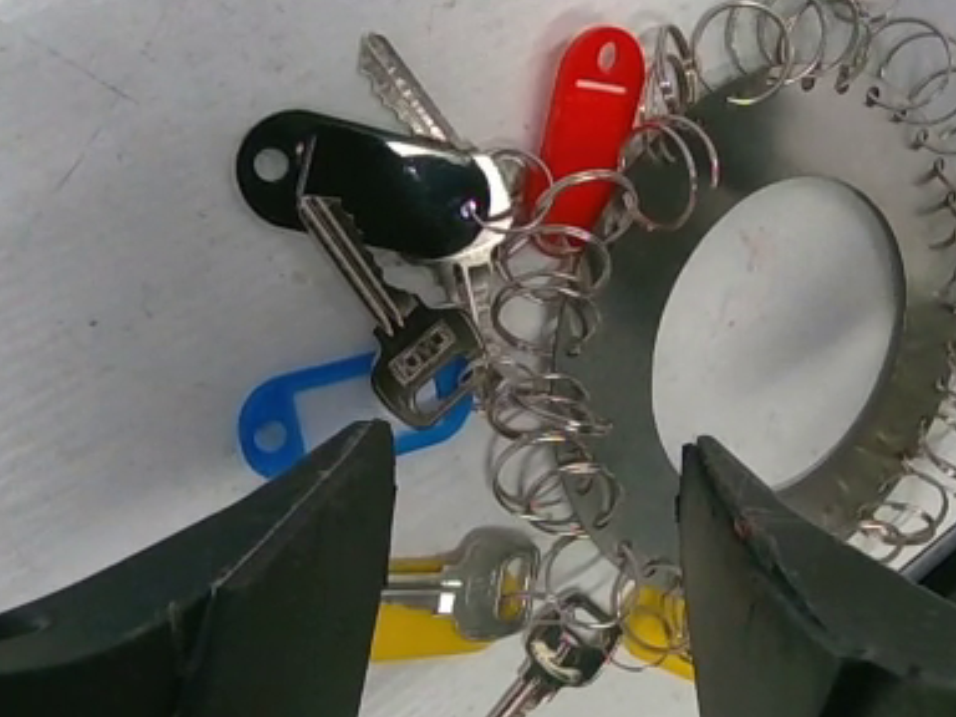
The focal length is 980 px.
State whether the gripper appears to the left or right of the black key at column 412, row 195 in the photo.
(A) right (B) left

A

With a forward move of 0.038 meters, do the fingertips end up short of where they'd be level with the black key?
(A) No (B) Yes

B

